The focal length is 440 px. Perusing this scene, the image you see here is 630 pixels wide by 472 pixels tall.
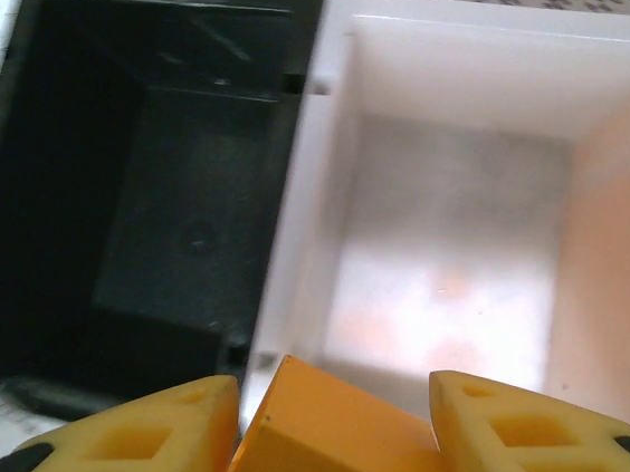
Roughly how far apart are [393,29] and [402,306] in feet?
0.387

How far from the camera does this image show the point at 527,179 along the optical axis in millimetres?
199

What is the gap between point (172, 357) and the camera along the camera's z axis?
8.51 inches

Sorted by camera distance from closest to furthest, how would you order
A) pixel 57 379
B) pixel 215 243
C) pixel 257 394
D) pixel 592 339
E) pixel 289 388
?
pixel 289 388, pixel 257 394, pixel 592 339, pixel 57 379, pixel 215 243

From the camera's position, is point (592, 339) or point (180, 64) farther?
point (180, 64)

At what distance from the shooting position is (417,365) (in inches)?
7.75

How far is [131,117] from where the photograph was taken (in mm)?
228

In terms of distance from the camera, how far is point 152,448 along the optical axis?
0.066 metres

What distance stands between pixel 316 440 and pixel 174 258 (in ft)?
0.539

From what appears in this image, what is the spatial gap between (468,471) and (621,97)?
0.145 metres

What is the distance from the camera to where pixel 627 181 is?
145mm

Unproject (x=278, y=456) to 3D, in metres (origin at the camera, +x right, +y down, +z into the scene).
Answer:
(-0.006, 0.038, 0.075)

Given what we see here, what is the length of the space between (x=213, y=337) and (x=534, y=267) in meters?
0.154

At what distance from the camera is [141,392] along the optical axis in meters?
0.184

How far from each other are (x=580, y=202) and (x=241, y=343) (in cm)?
15.0

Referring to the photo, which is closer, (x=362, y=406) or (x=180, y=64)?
(x=362, y=406)

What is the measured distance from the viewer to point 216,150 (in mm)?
226

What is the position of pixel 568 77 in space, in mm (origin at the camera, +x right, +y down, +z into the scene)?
(88, -55, 147)

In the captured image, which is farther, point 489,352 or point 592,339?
point 489,352

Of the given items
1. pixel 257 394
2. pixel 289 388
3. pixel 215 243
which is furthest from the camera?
pixel 215 243

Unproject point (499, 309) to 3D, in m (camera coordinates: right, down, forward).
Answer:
(0.083, 0.033, 0.194)

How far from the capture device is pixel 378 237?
0.679ft

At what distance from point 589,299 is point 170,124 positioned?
0.210 m
